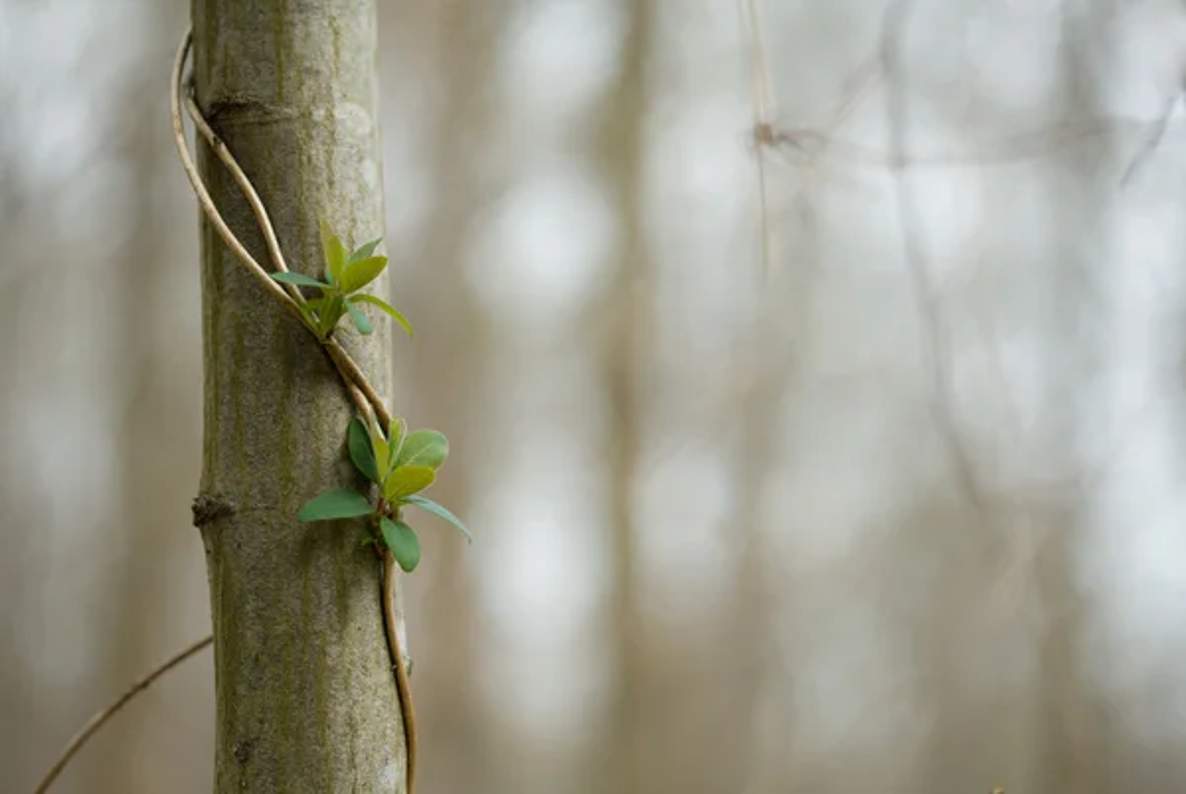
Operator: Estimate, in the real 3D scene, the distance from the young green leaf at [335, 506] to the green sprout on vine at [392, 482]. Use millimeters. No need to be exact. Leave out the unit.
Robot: 21
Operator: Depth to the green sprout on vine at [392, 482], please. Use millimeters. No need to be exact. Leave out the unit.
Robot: 504
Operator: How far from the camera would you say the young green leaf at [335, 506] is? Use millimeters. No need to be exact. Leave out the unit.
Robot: 492
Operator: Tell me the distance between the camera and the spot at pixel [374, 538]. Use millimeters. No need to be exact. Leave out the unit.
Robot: 508
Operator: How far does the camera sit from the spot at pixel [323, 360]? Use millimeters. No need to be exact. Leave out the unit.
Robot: 510
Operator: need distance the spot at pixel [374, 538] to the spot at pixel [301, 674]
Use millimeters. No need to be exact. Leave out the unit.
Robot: 46
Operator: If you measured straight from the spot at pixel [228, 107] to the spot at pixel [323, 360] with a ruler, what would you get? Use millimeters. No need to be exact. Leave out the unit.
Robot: 85
